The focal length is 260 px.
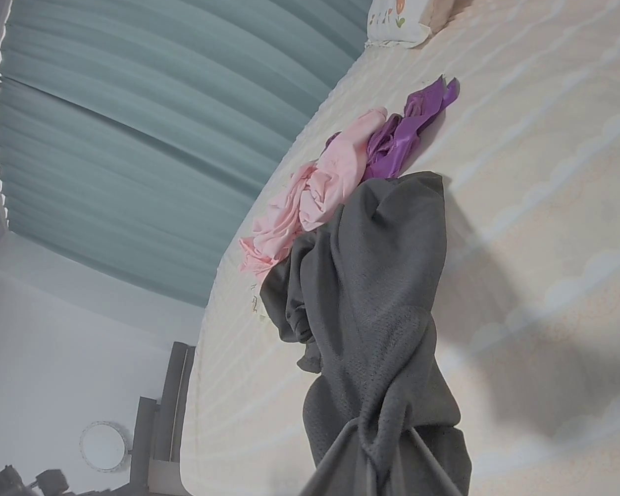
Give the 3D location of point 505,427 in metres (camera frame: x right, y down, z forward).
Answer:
(0.112, 0.105, 0.099)

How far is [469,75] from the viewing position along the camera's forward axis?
0.277m

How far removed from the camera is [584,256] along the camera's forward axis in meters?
0.099

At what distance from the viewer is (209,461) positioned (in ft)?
1.925

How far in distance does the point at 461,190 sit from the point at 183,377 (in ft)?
9.752

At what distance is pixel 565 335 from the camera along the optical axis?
3.64 inches

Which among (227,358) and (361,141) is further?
(227,358)

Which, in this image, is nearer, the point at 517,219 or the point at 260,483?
the point at 517,219

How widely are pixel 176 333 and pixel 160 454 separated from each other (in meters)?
1.233

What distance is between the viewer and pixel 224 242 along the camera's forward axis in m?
2.269

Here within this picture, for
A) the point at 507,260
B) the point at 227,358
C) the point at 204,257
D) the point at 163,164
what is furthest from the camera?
the point at 204,257

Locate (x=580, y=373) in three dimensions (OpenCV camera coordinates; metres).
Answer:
(0.141, 0.063, 0.076)

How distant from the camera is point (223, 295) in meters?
1.222

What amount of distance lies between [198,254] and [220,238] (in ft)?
1.064

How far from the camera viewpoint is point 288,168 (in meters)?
1.047

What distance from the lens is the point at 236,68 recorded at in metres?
1.342

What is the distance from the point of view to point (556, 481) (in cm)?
5.7

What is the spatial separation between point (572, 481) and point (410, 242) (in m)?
0.184

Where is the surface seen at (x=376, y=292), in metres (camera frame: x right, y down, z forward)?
(0.037, 0.025, 0.142)

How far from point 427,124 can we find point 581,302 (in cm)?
28.4

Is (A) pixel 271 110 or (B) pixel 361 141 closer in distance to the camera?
(B) pixel 361 141

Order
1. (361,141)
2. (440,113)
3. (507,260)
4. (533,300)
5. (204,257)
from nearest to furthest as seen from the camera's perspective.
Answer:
(533,300) → (507,260) → (440,113) → (361,141) → (204,257)

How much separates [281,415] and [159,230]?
7.424 feet
